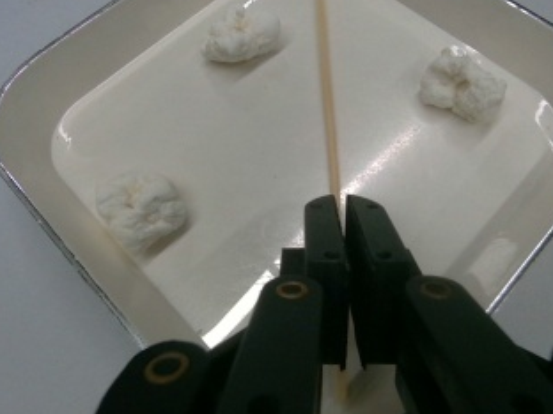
Compare the depth of the surface at column 270, row 379 and the surface at column 360, row 191. Which is farther? Answer: The surface at column 360, row 191
What depth does the camera see the surface at column 355, row 112 at? Answer: 0.130 metres
Find the depth of the surface at column 465, row 105. Answer: 0.116 metres
camera to the surface at column 144, row 52 distance pls Answer: 0.146 metres
At what distance from the camera does the surface at column 15, row 252 appear? Answer: 0.125 metres
If you measured straight from the surface at column 0, row 391 to the surface at column 465, row 105 with a ruler, what would you get? Answer: 0.158 metres
